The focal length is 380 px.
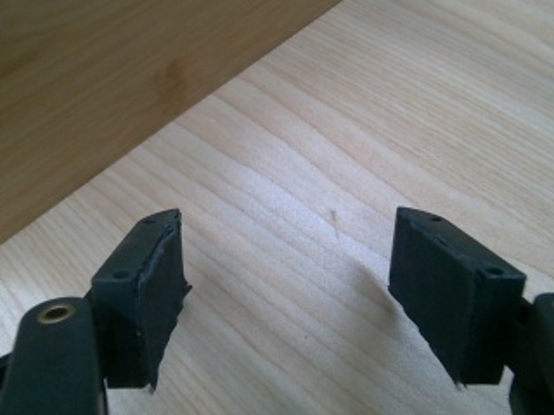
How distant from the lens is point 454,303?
72 millimetres

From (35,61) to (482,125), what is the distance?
147 millimetres

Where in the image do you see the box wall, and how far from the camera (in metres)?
(19, 85), 0.086 metres

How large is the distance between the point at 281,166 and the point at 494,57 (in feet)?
0.357

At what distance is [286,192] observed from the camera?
0.127 metres

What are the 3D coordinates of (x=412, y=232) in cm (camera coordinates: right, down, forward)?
(3.0, 0.6, 8.4)

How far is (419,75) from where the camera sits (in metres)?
0.157

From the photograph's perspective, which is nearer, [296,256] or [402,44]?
[296,256]

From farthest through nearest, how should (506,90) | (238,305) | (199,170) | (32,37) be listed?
(506,90) → (199,170) → (238,305) → (32,37)

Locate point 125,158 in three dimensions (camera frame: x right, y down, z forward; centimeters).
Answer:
(-5.3, -1.7, 12.9)

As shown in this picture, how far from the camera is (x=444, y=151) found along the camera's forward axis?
139 mm

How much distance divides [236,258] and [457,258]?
0.208ft

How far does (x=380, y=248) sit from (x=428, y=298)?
0.130ft

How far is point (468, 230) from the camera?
12.4cm

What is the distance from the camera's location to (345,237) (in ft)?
0.394

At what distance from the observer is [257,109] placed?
143 millimetres

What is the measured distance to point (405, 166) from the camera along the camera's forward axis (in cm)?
13.5
